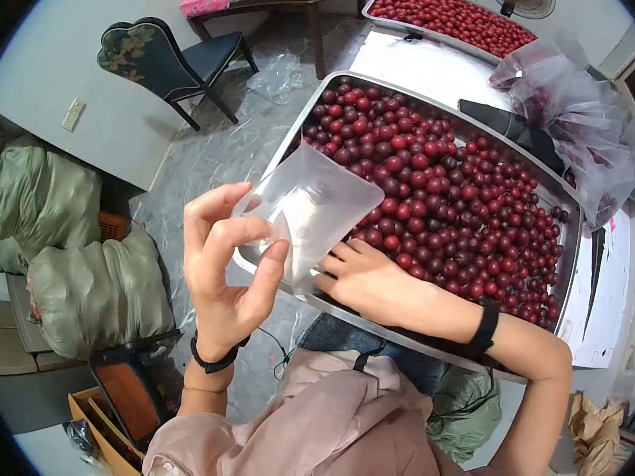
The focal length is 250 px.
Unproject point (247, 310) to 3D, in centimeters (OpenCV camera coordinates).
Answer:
(-5.3, 5.4, 17.2)

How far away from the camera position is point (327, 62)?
1.311 m

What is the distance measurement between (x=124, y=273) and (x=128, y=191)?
857 mm

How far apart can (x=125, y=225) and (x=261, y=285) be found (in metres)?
1.884

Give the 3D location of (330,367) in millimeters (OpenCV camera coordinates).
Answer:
(23, 263, 448)

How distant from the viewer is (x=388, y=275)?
0.246 metres

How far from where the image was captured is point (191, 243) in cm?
15.8

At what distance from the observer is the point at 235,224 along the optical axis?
0.473 feet

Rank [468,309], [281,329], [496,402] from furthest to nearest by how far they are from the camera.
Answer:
[281,329], [496,402], [468,309]

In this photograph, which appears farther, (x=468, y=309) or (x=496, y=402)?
(x=496, y=402)

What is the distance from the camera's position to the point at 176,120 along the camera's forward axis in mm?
1916

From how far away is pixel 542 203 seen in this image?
342mm

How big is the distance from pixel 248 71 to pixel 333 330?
1915 millimetres

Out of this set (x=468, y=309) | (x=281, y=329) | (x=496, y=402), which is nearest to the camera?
(x=468, y=309)

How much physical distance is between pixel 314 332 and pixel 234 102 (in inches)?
65.28

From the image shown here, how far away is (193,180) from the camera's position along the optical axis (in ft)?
4.561

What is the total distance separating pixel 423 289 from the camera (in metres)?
0.221

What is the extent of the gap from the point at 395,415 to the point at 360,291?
203 mm

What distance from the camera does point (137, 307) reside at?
103.3 centimetres

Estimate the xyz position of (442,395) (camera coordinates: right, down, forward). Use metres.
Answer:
(0.518, 0.670, 0.771)

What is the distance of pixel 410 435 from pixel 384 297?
0.570ft
